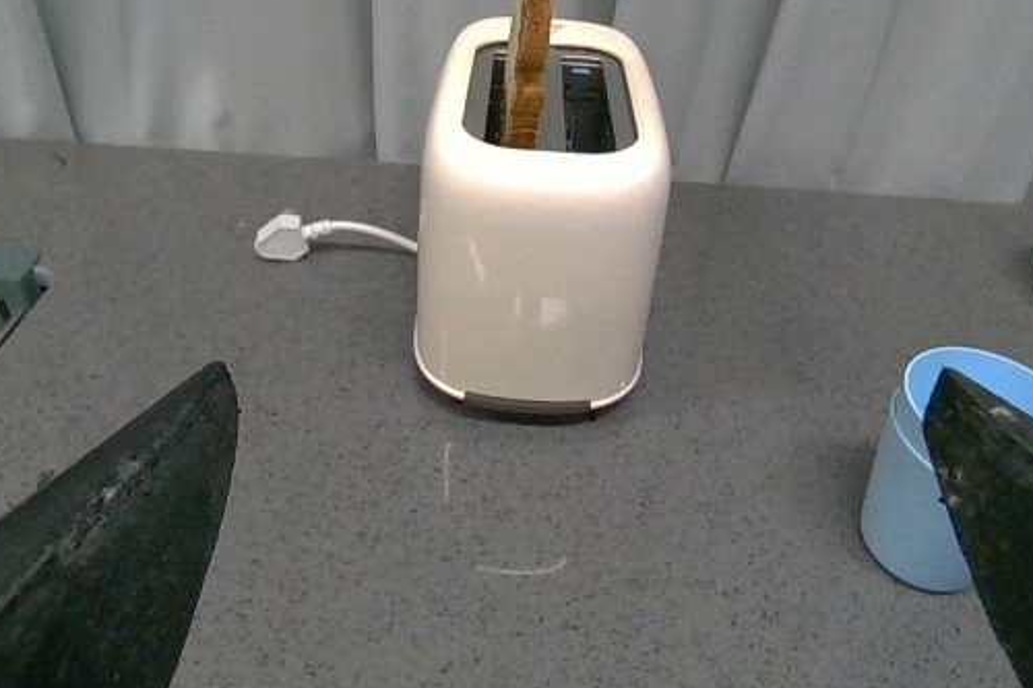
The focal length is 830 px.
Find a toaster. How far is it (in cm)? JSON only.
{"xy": [538, 240], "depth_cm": 40.6}
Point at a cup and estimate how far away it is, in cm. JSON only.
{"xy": [905, 525], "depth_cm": 38.5}
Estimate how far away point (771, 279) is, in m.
0.611
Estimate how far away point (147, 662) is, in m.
0.081
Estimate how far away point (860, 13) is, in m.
0.621
